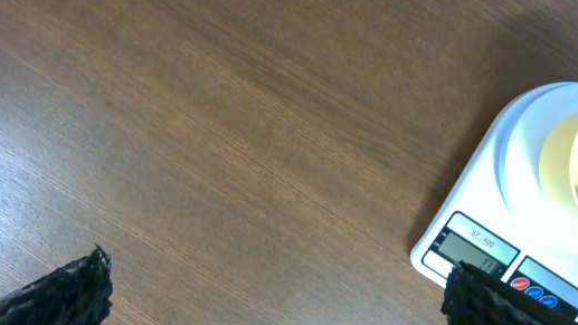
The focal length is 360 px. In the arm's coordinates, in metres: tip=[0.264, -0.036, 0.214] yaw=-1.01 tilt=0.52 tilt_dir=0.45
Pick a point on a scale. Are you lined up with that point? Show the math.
Scale: at (499, 229)
Where the gripper would land: (266, 206)
Offset right in the picture ≈ 0.198 m
Offset up in the picture ≈ -0.017 m
Picture right, in the arm's axes = (cos(yaw), sin(yaw)) = (cos(-1.01), sin(-1.01)) = (0.532, -0.847)
Picture up, in the arm's axes = (-sin(yaw), cos(yaw)) = (0.847, 0.532)
Move = offset right · picture right + offset up · picture up = 0.198 · (0.532, -0.847) + (-0.017) · (0.847, 0.532) = (0.091, -0.177) m
New position = tip + move = (0.264, -0.036) + (0.091, -0.177) = (0.355, -0.213) m
Length of the move = √(0.091² + (-0.177)²) = 0.199 m
Lined up (within 0.02 m)? 0.199 ≥ 0.02, so no
